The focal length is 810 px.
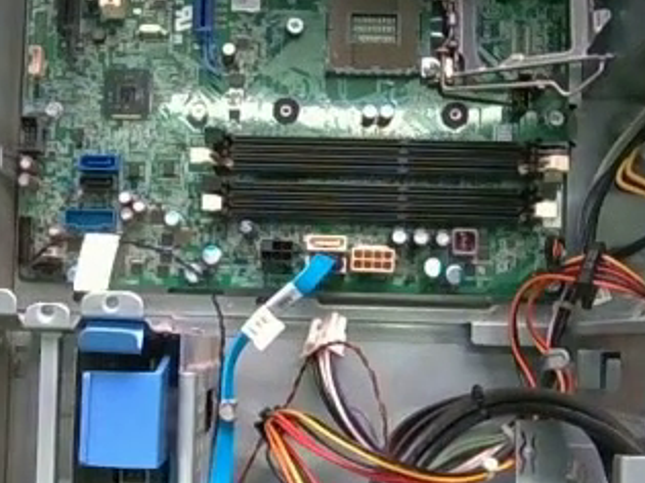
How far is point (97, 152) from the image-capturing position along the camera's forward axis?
36.2 centimetres

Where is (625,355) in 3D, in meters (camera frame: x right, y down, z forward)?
(0.108, 0.041, 0.296)

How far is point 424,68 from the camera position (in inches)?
14.58

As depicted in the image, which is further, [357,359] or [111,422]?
[357,359]

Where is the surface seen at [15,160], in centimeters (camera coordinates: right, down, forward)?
(-13.7, -3.6, 35.6)

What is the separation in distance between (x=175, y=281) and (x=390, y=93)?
127 millimetres

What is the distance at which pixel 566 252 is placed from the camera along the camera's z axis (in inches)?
14.26

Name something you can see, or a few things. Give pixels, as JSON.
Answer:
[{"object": "thin blue cable", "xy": [218, 469]}]

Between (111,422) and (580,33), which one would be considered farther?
(580,33)

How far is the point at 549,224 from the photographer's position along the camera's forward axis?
0.365 metres

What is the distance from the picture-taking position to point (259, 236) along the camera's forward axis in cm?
36.0

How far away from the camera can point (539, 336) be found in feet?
1.158

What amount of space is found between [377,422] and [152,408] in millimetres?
168

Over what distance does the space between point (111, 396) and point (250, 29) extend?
0.210 meters

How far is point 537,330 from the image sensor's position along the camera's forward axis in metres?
0.356

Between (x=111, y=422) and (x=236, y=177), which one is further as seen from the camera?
(x=236, y=177)

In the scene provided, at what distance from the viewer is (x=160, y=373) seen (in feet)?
0.710

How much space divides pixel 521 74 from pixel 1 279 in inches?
9.52
